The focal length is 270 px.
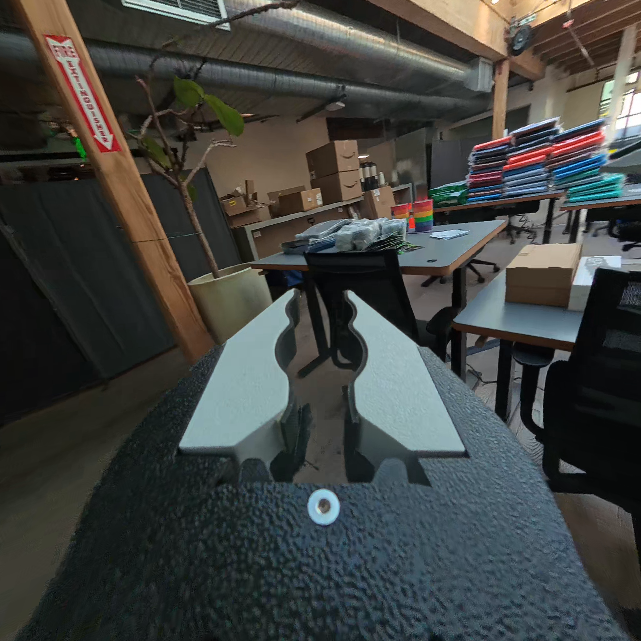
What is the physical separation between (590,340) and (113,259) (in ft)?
10.64

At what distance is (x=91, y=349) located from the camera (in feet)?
8.20

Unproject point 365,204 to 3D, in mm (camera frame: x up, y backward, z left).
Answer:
(2125, -4925, -829)

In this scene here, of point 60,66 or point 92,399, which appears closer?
point 60,66

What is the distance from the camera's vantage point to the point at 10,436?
2.18 meters

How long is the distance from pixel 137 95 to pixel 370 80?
3.13 m

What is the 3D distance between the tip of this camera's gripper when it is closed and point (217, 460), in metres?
0.10

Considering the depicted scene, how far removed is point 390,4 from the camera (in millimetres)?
2887

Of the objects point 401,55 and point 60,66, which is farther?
point 401,55

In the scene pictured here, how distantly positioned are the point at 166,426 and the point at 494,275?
3.66 m

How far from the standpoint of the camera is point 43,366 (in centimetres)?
237.1

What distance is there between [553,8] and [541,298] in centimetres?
741.2

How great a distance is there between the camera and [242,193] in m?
3.87

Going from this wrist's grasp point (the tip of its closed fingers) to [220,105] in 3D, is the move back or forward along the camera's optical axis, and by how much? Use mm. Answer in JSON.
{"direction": "forward", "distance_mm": 1580}

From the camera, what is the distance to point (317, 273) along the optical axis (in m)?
1.19

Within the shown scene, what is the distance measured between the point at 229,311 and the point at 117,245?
5.071ft

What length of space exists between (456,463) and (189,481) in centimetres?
5.9

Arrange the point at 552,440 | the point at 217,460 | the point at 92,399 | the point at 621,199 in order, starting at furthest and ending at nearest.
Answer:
the point at 92,399
the point at 621,199
the point at 552,440
the point at 217,460

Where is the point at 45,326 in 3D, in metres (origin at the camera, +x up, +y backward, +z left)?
(-0.050, -2.302, 2.356)

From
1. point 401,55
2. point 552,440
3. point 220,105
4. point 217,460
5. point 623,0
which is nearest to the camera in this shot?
point 217,460

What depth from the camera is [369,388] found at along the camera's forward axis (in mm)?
79

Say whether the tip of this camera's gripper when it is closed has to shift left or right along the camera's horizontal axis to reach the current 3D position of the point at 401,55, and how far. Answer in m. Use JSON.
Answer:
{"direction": "right", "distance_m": 1.075}

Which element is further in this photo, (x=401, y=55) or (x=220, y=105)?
(x=401, y=55)

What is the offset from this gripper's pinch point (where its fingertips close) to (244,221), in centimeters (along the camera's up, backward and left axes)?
(135.9, -356.9, 105.1)

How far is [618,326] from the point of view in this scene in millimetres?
483

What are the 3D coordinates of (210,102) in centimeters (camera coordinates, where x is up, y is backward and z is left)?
(140.1, -173.0, 70.8)

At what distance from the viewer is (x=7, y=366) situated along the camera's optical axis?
7.402 feet
